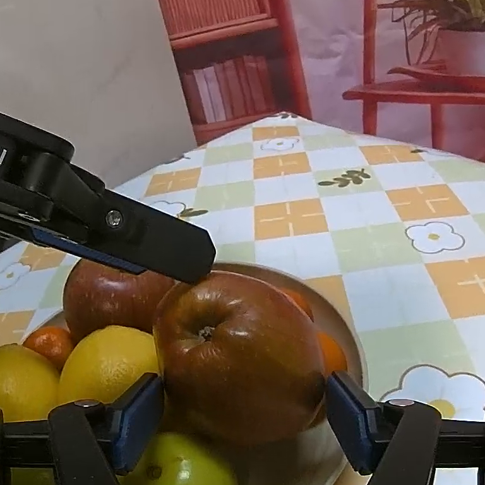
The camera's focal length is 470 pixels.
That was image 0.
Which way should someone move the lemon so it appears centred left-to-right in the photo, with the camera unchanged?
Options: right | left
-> right
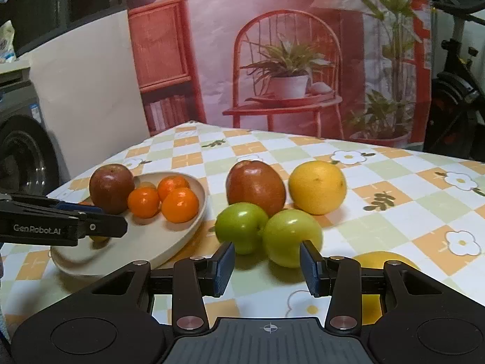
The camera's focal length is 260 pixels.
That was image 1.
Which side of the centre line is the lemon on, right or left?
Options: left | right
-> right
